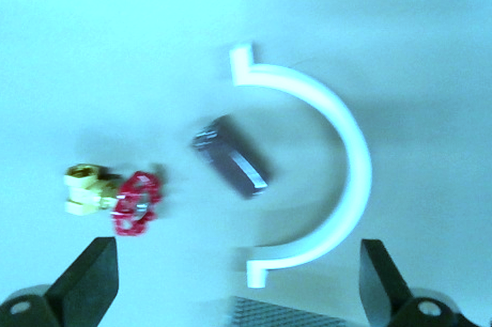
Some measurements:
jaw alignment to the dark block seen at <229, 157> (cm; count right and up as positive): [-1.6, +1.1]
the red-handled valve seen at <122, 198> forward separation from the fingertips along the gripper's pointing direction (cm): 13.7
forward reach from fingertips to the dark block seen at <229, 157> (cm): 14.3
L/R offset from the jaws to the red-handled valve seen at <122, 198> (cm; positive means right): -9.4
